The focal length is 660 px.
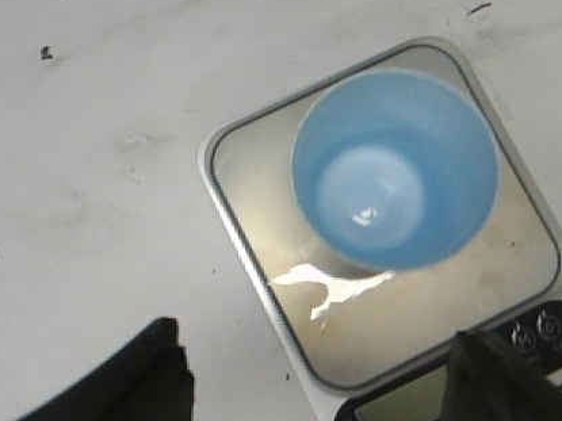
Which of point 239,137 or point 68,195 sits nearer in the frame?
point 239,137

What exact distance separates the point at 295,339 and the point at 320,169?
80 millimetres

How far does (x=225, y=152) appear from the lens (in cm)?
32.0

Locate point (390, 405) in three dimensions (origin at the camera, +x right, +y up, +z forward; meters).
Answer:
(0.053, -0.094, 0.318)

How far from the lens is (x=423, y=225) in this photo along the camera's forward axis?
309 millimetres

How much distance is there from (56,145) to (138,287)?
0.286 ft

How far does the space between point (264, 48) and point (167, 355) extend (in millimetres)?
282

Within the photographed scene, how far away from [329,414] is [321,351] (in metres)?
0.04

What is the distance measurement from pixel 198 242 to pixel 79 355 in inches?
3.20

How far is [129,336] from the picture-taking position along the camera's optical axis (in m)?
0.35

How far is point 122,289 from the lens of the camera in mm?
350

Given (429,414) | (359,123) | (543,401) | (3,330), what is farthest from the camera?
(3,330)

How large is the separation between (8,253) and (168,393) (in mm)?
273

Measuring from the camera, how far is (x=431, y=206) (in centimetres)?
30.7

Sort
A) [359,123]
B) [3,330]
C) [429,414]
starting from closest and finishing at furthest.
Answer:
[359,123]
[429,414]
[3,330]

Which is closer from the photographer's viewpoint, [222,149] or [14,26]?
[222,149]

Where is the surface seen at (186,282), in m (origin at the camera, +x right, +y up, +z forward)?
(-0.049, -0.037, 0.350)

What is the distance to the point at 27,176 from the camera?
1.179ft

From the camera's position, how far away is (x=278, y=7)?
0.37 meters

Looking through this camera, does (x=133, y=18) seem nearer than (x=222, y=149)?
No

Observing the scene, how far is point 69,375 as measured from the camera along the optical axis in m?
0.34

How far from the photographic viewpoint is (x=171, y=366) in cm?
10.9

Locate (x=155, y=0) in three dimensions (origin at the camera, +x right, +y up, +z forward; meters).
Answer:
(-0.068, 0.114, 0.372)
